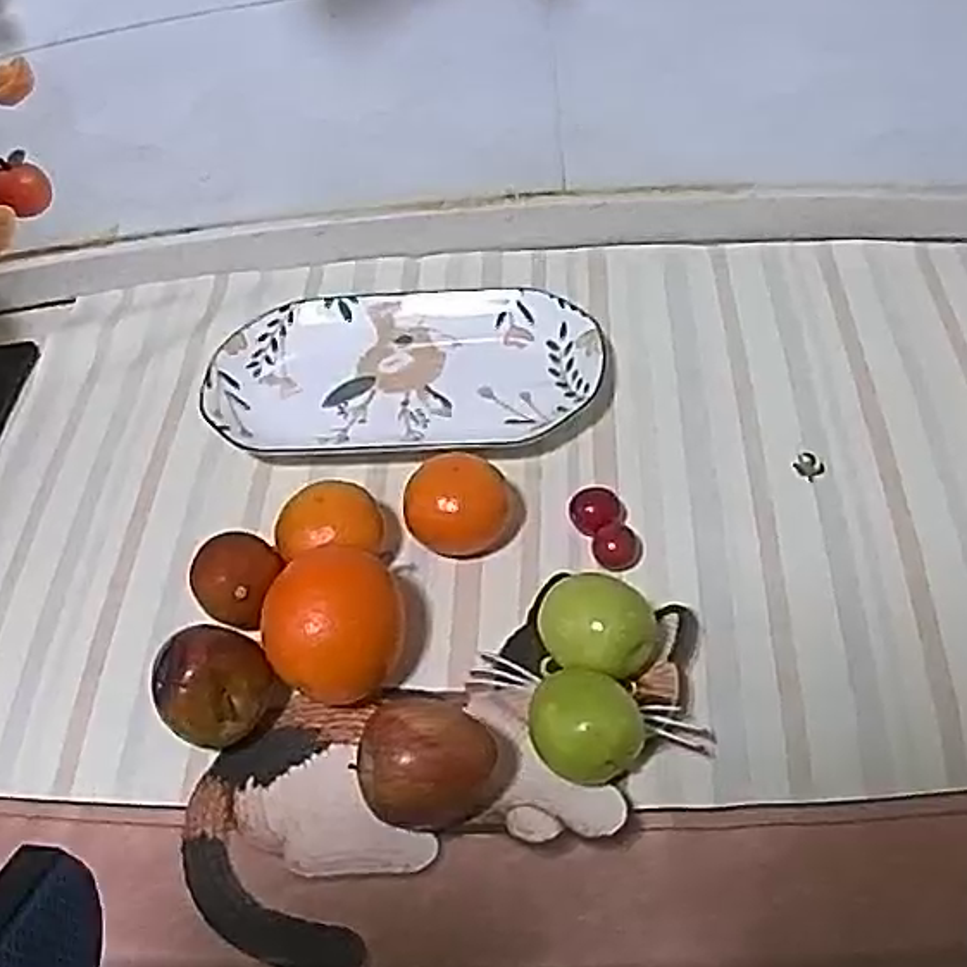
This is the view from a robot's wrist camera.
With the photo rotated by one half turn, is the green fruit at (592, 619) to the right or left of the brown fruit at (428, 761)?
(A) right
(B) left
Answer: (B) left
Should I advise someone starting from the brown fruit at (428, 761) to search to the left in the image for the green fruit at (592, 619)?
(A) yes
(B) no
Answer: (B) no
